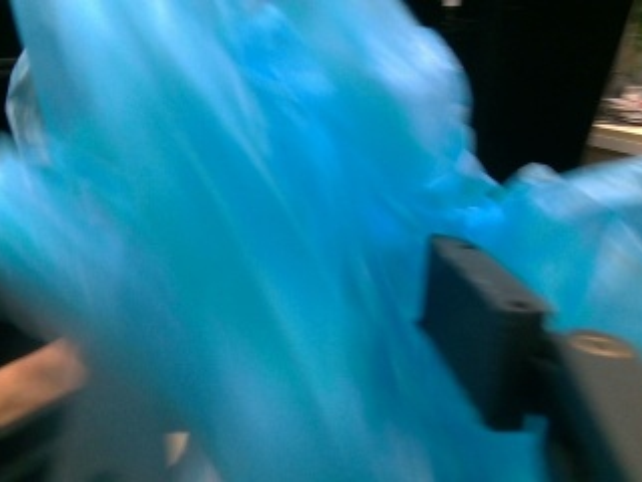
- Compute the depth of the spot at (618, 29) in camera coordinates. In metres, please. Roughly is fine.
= 1.18
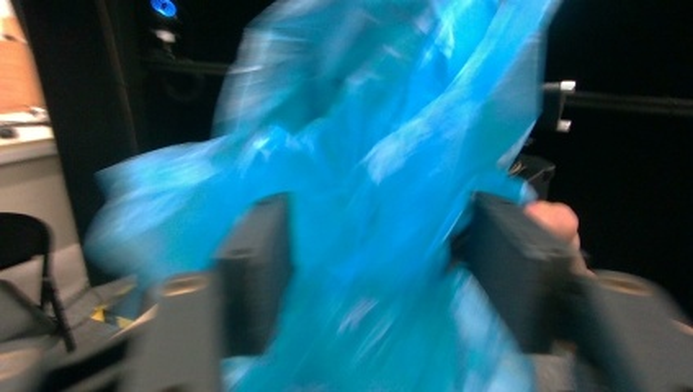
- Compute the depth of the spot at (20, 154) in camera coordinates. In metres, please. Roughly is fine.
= 1.25
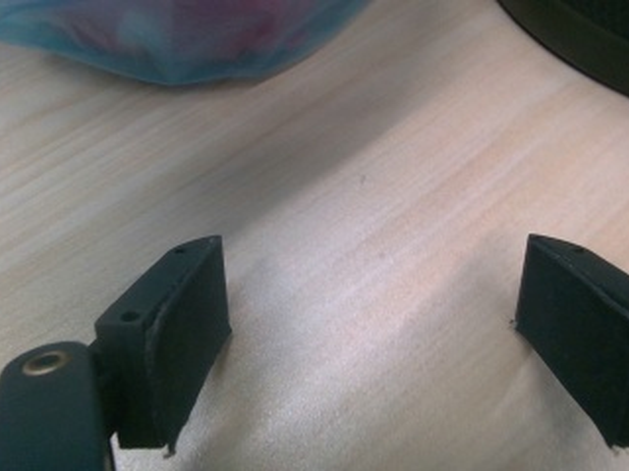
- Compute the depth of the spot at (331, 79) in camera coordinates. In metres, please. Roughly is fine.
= 0.15
